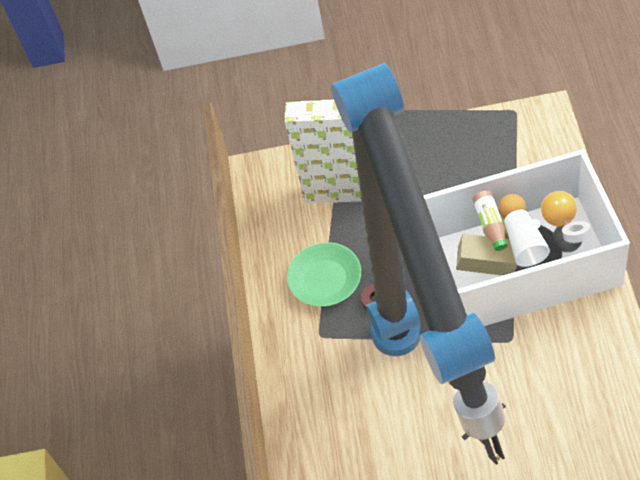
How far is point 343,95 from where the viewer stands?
192.8 centimetres

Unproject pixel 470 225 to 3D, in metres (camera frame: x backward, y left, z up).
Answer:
(-2.847, -0.345, 0.033)

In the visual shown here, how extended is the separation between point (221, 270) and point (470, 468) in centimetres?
158.1

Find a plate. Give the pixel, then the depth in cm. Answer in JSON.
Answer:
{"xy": [324, 274], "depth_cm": 284.0}

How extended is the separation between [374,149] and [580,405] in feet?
3.06

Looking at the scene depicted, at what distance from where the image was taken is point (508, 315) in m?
2.71

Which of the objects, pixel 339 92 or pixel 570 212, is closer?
pixel 339 92

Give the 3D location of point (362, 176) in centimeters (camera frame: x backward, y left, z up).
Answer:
(-213.4, -7.3, 10.9)

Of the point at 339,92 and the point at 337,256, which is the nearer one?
the point at 339,92

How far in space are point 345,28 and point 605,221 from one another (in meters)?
1.97

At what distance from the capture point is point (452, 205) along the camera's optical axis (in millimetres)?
2763

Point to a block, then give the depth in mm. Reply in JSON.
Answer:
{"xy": [484, 256], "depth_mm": 2681}

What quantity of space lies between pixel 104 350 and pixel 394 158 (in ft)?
6.96

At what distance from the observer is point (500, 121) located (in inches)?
118.81

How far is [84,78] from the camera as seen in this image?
4.48 m

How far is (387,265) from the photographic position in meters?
2.40

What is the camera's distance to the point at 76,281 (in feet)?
13.12

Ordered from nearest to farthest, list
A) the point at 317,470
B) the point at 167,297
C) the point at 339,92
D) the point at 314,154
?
the point at 339,92
the point at 317,470
the point at 314,154
the point at 167,297

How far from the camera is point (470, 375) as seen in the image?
1927mm
